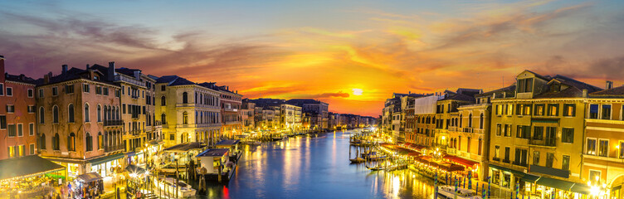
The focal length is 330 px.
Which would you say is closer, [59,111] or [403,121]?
[59,111]

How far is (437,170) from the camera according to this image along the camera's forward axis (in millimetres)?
34438

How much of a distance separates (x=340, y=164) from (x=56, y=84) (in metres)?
36.3

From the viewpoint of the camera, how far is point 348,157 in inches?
2324

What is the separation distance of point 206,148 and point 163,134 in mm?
7694

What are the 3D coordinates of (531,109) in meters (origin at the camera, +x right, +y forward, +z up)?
(17.08, 25.98, -0.74)

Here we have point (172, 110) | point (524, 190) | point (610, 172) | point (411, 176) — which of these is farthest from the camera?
point (172, 110)

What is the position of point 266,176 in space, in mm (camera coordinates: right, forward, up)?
(-5327, 39344, -9042)

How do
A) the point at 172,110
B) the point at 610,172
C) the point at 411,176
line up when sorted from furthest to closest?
the point at 172,110 > the point at 411,176 > the point at 610,172

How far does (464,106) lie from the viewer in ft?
111

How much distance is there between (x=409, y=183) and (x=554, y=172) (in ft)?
44.6

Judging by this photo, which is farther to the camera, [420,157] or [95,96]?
[420,157]

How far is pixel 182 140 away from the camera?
50.4m

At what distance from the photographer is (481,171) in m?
31.1

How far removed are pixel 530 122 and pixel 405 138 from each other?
2905 centimetres

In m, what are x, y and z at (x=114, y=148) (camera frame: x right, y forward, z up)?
(-17.68, 29.84, -4.34)

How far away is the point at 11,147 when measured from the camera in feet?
81.1

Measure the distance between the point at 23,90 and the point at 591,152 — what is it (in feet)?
136

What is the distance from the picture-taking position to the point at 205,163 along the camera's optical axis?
113 ft

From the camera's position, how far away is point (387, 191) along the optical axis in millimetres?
32125

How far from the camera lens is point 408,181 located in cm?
3612

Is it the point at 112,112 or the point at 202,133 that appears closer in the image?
the point at 112,112

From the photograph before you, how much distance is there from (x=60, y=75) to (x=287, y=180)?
23.6m
